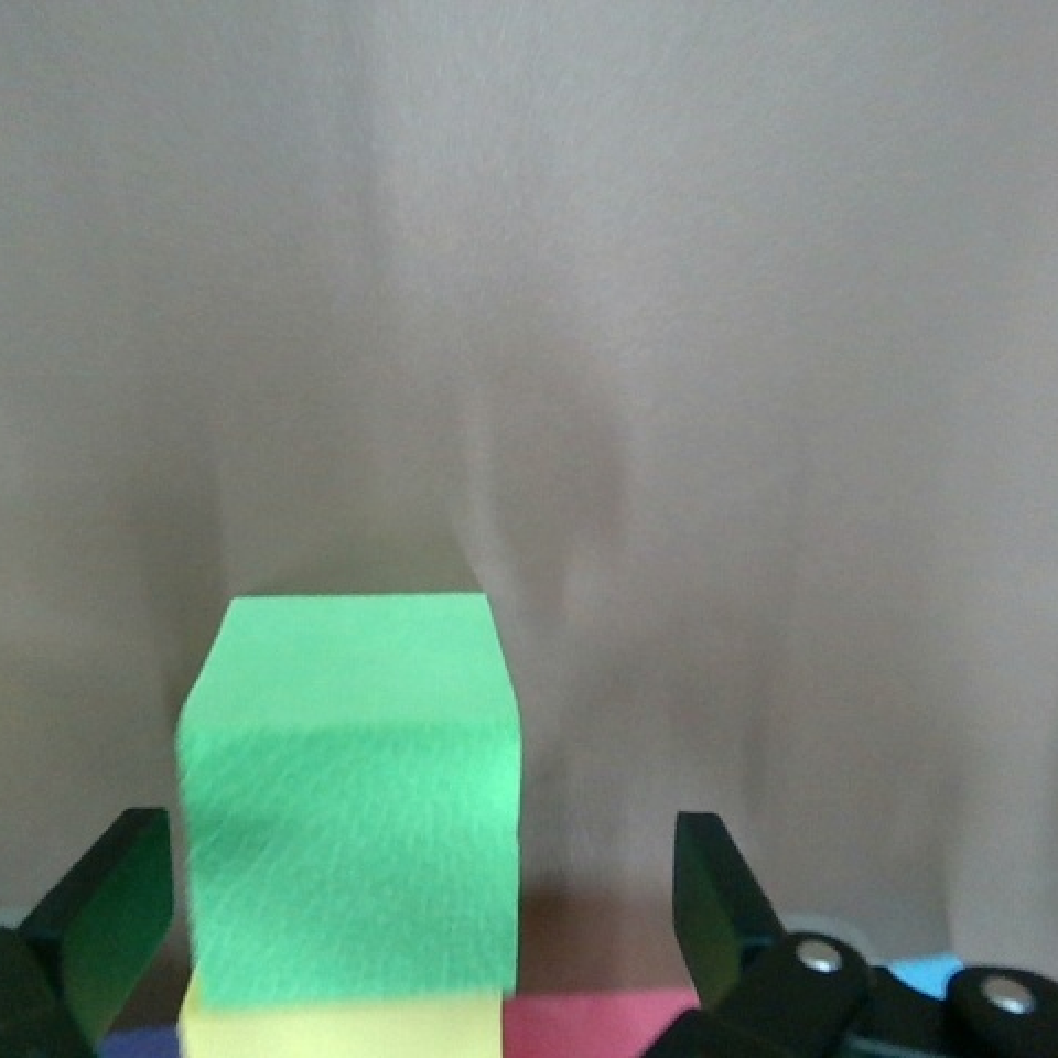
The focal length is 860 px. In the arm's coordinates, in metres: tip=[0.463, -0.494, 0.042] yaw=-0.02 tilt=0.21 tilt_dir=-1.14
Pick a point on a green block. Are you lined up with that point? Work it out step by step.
Green block: pixel (351, 805)
Spot straight below the gripper: (422, 861)
Gap right in the image ≈ -0.011 m
Gap up in the image ≈ 0.023 m
Image right, in the arm's axes = (cos(yaw), sin(yaw)) = (cos(-0.02), sin(-0.02)) = (1.000, -0.020)
Image up, in the arm's axes = (-sin(yaw), cos(yaw)) = (0.020, 1.000)
Move = gap right × image right + gap up × image up = -0.011 × (1.000, -0.020) + 0.023 × (0.020, 1.000) = (-0.011, 0.023) m
New position = tip + move = (0.463, -0.494) + (-0.011, 0.023) = (0.452, -0.471) m
Length of the move = √((-0.011)² + 0.023²) = 0.025 m
Lined up (within 0.02 m)? 0.025 ≥ 0.02, so no
